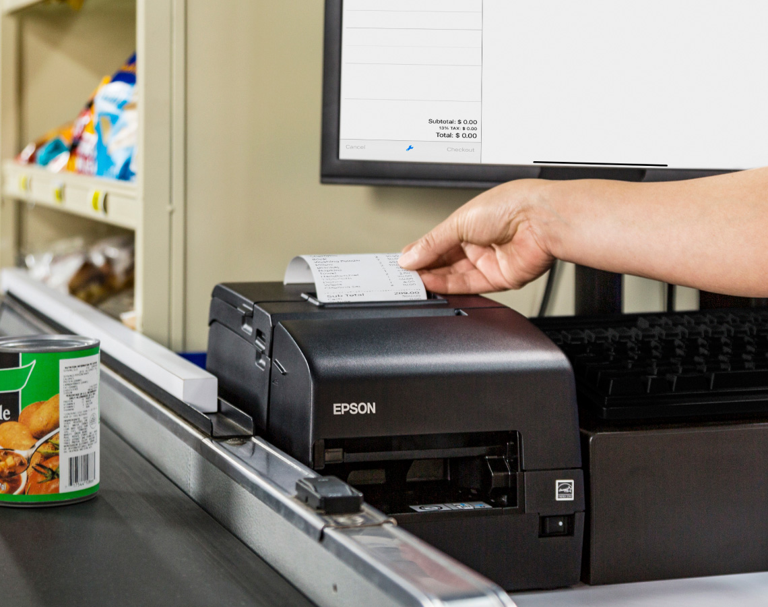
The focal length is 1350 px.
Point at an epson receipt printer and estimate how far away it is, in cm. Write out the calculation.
Pixel: (420, 417)
Opposite edges: (213, 298), (582, 510)
Apparent span = √((582 - 213)² + (510 - 298)²) = 426 px
Actual span ≈ 26.4 cm
Distance from the camera = focal length × actual span / apparent span = 1350 × 26.4 / 426 = 83.7 cm
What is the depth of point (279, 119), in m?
1.16
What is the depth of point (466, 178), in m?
1.05
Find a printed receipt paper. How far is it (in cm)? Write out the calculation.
Pixel: (356, 278)
Opposite edges: (285, 270), (422, 284)
Apparent span = √((422 - 285)² + (284 - 270)²) = 138 px
Actual span ≈ 9.5 cm
Distance from the camera = focal length × actual span / apparent span = 1350 × 9.5 / 138 = 92.9 cm
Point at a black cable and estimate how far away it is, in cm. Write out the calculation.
Pixel: (548, 290)
Opposite edges: (539, 318), (556, 259)
Apparent span = √((556 - 539)² + (318 - 259)²) = 61 px
Actual span ≈ 5.4 cm
Distance from the camera = focal length × actual span / apparent span = 1350 × 5.4 / 61 = 119.5 cm
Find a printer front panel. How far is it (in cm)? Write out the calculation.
Pixel: (426, 382)
Opposite edges: (273, 372), (573, 393)
Apparent span = √((573 - 273)² + (393 - 372)²) = 301 px
Actual span ≈ 18.5 cm
Distance from the camera = focal length × actual span / apparent span = 1350 × 18.5 / 301 = 83.0 cm
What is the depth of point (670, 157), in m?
1.06
